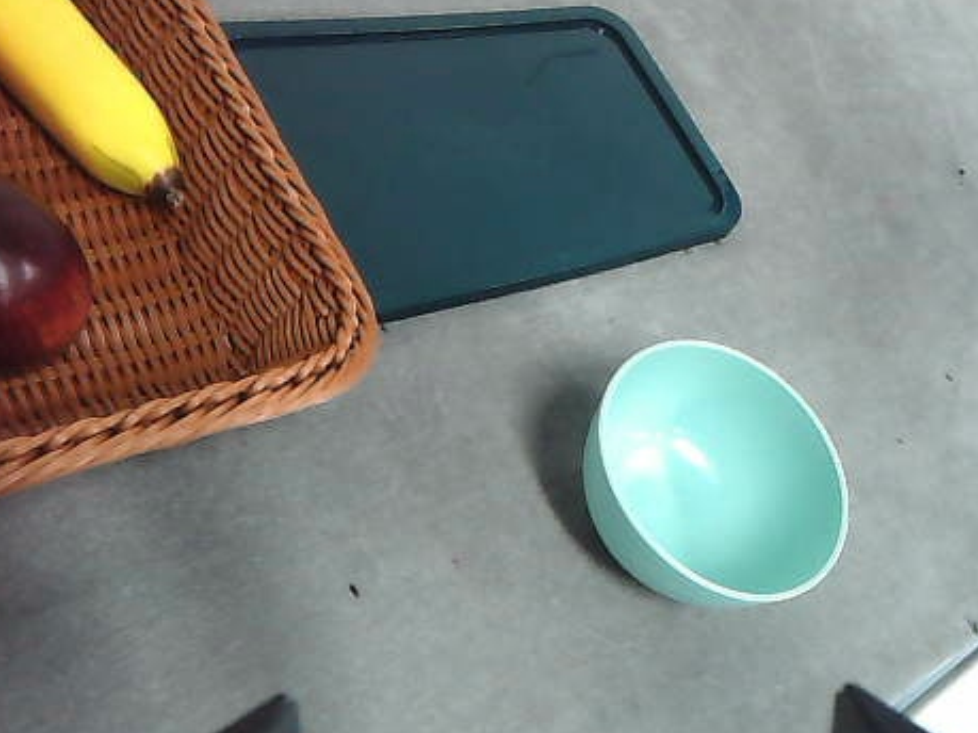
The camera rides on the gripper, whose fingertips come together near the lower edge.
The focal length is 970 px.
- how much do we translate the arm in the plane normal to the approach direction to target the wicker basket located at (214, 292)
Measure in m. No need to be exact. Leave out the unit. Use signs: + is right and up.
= -0.14, 0.01
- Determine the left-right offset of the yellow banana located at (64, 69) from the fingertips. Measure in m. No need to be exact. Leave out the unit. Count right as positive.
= -0.18
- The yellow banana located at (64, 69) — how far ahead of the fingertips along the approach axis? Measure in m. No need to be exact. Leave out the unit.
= 0.27
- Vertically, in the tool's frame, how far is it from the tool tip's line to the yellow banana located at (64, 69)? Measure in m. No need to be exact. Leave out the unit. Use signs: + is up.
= 0.09
